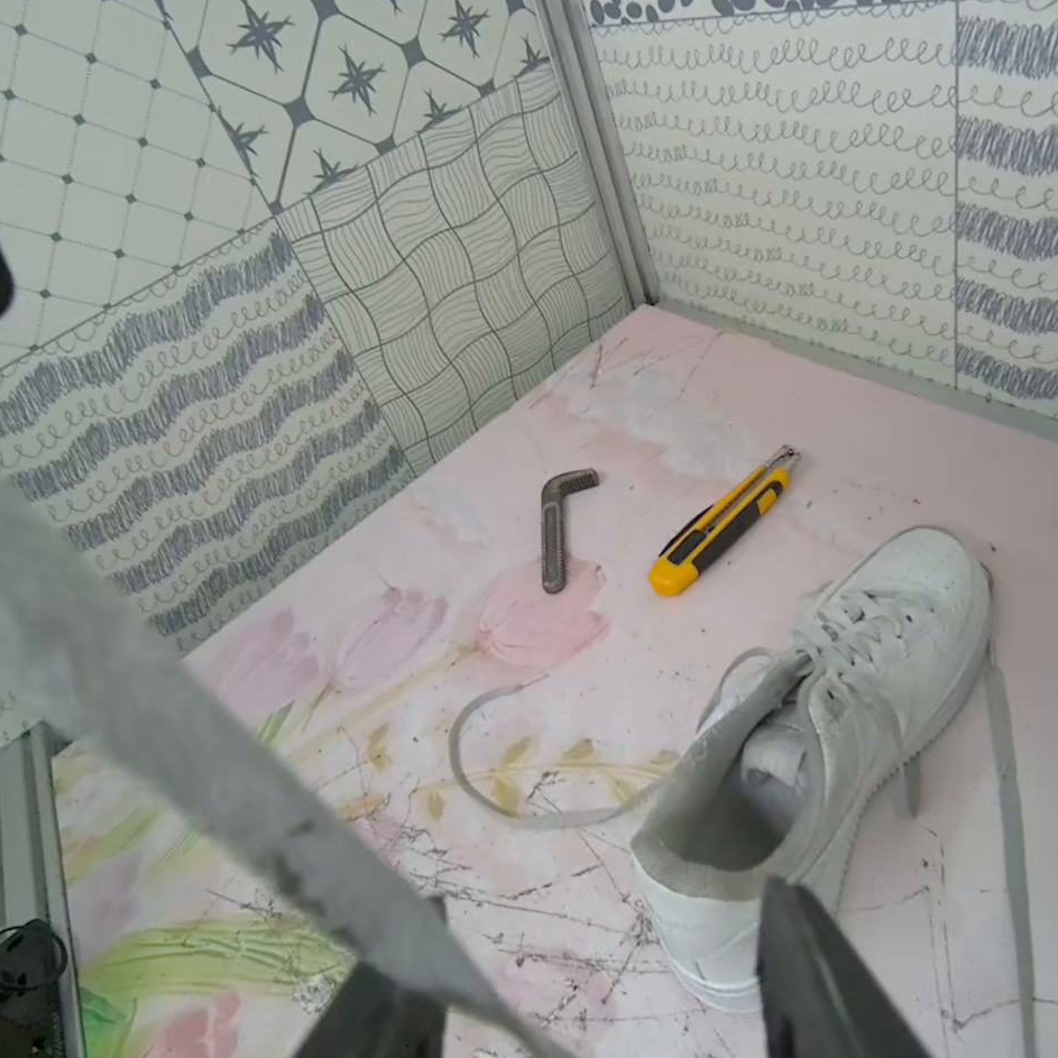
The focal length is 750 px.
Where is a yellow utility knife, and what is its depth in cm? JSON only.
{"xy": [721, 523], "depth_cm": 56.0}
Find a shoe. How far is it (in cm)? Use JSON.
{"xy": [819, 719], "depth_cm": 33.5}
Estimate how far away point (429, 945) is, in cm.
8.7
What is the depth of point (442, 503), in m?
0.718
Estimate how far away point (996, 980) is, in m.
0.338
